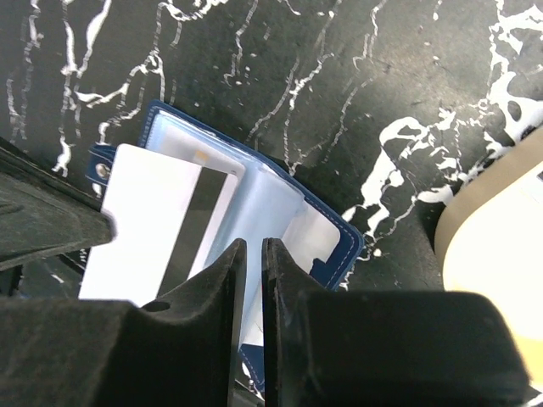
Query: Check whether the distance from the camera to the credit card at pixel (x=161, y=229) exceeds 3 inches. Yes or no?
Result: yes
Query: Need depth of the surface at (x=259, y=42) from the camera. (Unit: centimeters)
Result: 17.8
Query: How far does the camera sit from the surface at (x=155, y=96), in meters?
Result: 0.204
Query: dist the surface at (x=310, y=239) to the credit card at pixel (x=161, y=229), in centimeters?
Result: 8.4
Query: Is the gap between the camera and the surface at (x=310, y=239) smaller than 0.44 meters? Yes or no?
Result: yes
